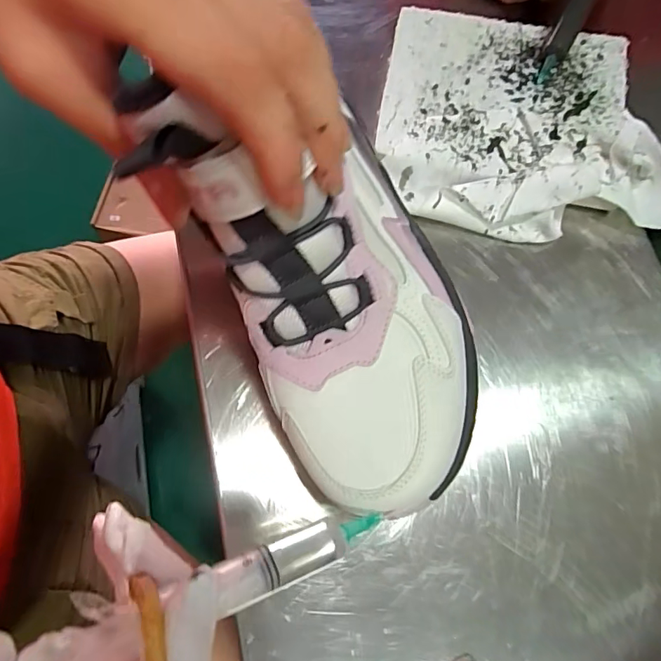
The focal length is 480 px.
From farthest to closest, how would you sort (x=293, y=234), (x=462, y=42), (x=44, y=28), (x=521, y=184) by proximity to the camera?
(x=462, y=42) > (x=521, y=184) > (x=293, y=234) > (x=44, y=28)

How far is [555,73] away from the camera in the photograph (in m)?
0.338

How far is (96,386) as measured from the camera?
47.0cm

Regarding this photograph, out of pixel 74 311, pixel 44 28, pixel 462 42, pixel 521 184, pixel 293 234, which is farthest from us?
pixel 74 311

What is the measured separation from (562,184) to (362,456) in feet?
0.686

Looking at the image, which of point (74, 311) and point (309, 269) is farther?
point (74, 311)

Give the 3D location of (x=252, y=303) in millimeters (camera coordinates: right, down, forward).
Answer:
(-34, -12, 204)

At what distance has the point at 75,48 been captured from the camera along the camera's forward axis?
5.57 inches

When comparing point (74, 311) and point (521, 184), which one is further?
point (74, 311)

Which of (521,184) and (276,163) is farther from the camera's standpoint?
(521,184)

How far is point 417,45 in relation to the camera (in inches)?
13.33

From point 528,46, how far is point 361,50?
116mm

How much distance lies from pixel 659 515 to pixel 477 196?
0.217 metres

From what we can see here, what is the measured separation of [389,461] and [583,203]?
0.229 metres

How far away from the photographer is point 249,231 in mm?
177

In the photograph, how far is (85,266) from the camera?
49.0cm

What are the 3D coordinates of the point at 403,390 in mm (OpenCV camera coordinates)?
(30, 25, 205)

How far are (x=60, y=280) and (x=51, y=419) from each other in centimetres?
16.3

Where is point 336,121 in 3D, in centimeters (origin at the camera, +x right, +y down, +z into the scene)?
(0.1, -6.8, 15.8)

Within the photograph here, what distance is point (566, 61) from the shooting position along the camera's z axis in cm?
34.2

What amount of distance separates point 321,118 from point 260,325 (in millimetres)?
87

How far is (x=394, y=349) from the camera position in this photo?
205 millimetres

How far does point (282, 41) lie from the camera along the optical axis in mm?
138
